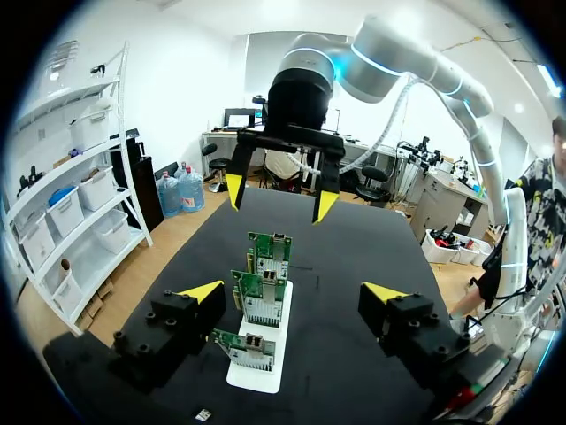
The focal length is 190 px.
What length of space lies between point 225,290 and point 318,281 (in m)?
0.196

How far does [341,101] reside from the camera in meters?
2.361

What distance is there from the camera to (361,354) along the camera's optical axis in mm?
240

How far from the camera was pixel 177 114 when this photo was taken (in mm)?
1773

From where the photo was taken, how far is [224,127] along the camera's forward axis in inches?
103.67

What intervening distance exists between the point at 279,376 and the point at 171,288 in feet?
0.899

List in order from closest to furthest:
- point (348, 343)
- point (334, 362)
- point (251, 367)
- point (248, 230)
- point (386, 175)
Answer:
point (251, 367)
point (334, 362)
point (348, 343)
point (248, 230)
point (386, 175)

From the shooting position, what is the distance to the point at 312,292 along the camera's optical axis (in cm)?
35.6

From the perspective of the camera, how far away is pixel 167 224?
1.640m

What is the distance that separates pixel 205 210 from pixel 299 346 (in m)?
1.972

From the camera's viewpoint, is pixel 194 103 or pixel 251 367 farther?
pixel 194 103

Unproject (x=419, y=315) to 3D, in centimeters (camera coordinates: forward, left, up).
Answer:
(6.1, -5.8, -4.5)

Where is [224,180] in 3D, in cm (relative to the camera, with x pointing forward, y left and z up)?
(271.0, 104.2, 56.0)

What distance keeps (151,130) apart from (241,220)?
1.952m

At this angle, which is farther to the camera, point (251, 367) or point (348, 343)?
point (348, 343)

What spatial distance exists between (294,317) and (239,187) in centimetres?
24.9

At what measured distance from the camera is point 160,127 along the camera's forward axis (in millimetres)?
1588

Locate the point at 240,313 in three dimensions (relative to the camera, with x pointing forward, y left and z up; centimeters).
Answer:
(29.8, 9.4, -17.8)

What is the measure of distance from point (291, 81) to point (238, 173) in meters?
0.117

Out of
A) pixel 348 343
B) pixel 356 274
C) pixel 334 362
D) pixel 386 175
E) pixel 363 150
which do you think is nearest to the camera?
pixel 334 362

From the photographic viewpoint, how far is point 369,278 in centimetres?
39.4

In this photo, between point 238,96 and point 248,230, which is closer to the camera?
point 248,230

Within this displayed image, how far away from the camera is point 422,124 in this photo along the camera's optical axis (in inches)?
84.45
